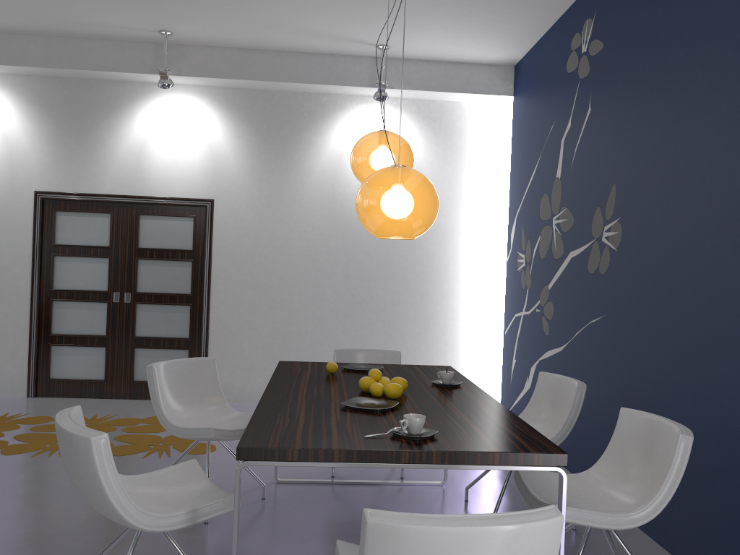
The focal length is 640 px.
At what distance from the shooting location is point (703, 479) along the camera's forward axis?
9.91 ft

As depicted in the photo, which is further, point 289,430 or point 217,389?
point 217,389

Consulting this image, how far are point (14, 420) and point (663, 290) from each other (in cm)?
513

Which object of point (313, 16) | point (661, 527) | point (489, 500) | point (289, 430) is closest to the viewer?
point (289, 430)

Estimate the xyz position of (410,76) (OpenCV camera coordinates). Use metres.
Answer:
(0.40, -1.98, 6.34)

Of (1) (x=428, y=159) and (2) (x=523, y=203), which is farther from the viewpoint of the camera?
(1) (x=428, y=159)

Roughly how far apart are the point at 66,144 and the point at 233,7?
241cm

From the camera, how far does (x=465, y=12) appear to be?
516 centimetres

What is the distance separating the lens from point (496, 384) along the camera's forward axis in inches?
265

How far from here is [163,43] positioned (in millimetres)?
6161

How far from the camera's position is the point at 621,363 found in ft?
12.8

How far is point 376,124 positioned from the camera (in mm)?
6619

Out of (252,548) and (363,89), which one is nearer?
(252,548)

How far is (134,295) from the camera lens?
6.47 m

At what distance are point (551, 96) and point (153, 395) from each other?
3874 mm

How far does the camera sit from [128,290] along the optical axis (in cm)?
647

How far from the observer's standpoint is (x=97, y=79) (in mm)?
6413

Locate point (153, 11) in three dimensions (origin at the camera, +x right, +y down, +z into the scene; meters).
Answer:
(-1.82, -2.24, 5.38)

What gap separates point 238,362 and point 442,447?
4.62 metres

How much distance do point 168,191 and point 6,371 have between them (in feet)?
7.89

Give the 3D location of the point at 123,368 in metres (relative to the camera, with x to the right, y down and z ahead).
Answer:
(-2.49, 0.92, 6.47)

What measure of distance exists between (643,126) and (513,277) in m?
2.60

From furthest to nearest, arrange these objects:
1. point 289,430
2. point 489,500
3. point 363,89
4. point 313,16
1. point 363,89
2. point 313,16
3. point 489,500
4. point 289,430
